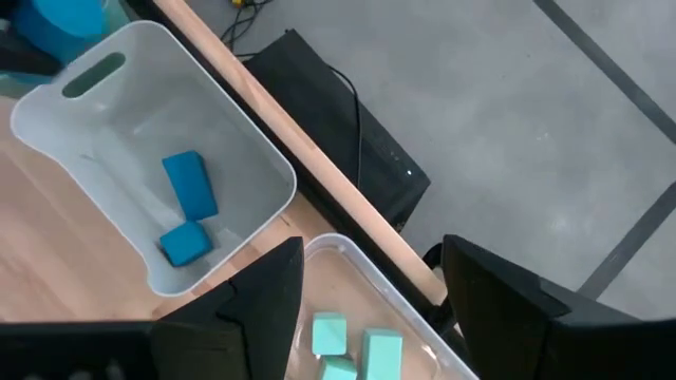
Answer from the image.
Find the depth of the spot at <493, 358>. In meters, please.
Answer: 0.076 m
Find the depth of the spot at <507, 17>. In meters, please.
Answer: 1.404 m
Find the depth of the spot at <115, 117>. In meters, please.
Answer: 0.335 m
